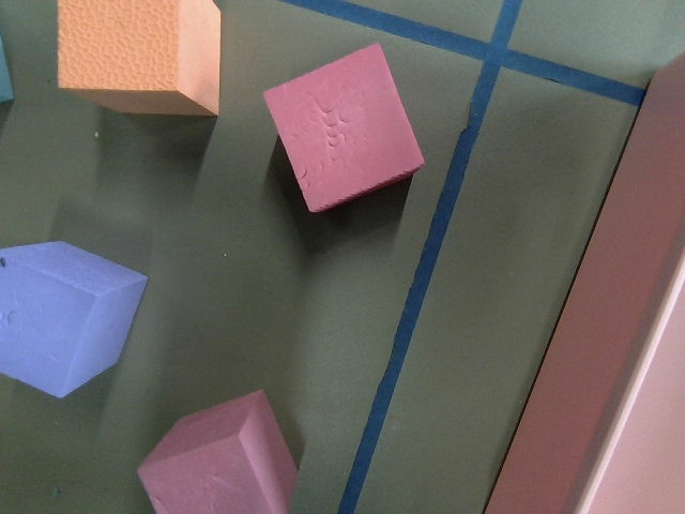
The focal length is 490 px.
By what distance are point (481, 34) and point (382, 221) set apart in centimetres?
11.4

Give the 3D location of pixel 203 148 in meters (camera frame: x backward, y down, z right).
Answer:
(-0.281, -0.061, -0.079)

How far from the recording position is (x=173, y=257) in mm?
289

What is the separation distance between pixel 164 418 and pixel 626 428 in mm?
276

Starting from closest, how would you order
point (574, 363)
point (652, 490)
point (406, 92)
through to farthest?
point (574, 363), point (406, 92), point (652, 490)

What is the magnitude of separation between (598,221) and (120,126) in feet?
0.904

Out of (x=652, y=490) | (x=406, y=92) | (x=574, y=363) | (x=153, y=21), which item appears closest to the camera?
(x=153, y=21)

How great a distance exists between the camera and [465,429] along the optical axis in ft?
0.967

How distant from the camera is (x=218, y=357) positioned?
0.296m

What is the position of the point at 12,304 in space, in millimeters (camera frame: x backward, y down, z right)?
(-236, 24, -158)

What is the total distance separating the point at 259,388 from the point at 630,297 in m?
0.203

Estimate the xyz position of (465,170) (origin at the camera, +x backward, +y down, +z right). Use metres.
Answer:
(-0.277, -0.047, 0.068)

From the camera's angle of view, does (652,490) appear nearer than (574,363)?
No

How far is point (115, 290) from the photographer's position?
10.05 inches

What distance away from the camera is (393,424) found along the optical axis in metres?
0.296

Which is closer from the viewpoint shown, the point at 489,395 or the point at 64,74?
the point at 64,74

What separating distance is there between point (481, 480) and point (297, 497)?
0.113 m

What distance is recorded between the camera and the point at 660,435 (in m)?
0.289

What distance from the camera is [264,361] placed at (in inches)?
11.60

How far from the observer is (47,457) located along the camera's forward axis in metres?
0.307

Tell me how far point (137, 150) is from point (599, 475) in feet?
0.913

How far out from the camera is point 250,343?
29.4 cm

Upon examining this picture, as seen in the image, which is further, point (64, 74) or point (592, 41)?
point (592, 41)
